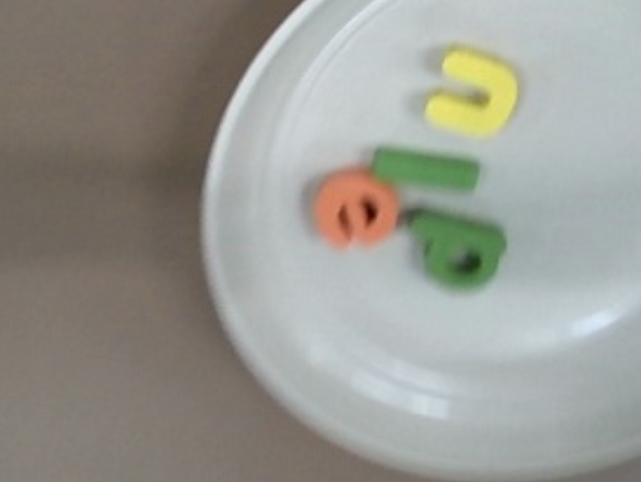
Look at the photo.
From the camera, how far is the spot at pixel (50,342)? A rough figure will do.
31 cm
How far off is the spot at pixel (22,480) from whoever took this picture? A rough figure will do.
35 cm
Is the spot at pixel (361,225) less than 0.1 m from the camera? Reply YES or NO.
NO
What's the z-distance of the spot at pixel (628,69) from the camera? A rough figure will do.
26 cm
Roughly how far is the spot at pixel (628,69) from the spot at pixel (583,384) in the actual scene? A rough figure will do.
12 cm
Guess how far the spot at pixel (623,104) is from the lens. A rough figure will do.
26 cm
